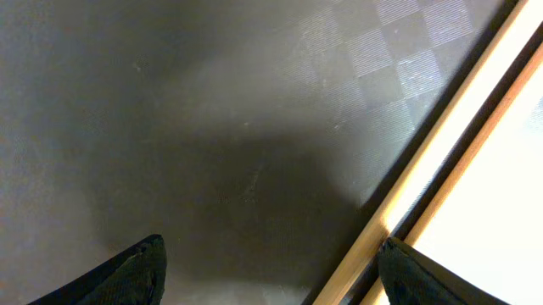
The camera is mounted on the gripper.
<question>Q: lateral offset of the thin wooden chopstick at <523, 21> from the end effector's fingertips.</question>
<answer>That's 0.076 m to the right.</answer>
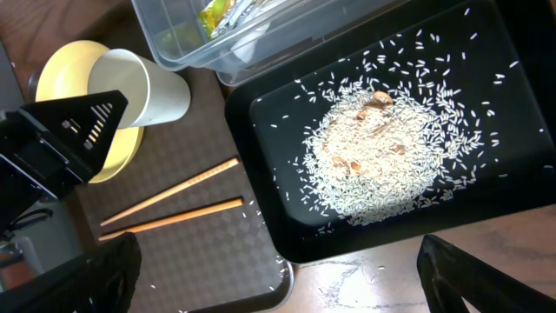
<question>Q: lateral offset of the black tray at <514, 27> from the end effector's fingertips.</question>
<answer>That's 0.199 m to the right.</answer>
